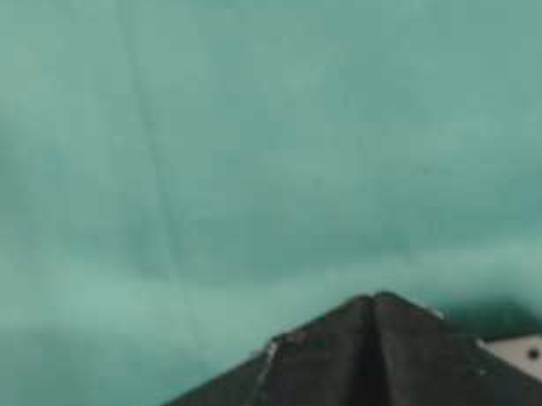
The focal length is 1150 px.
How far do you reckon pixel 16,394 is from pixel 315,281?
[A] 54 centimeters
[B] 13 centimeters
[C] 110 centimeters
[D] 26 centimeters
B
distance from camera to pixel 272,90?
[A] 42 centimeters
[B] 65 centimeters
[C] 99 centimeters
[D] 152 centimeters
A
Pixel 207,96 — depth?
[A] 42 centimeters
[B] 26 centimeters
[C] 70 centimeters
A
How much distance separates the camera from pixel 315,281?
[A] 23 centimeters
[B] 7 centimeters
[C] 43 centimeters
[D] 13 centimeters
C
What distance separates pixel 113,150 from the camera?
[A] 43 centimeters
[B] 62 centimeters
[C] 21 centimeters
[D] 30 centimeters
A
